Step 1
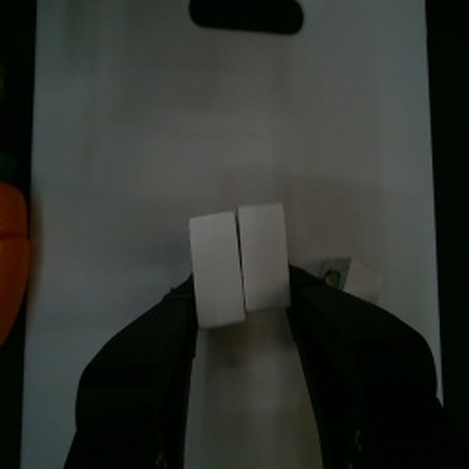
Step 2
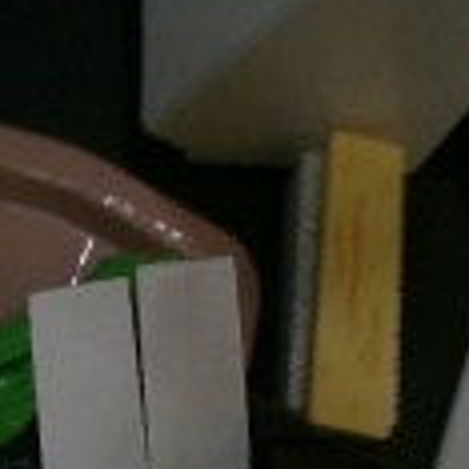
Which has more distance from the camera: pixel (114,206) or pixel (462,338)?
pixel (462,338)
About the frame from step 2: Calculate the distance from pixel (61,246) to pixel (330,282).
approx. 11.0 centimetres
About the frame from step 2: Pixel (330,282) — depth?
approx. 25.5 centimetres
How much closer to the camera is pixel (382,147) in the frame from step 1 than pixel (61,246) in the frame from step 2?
8.8 centimetres
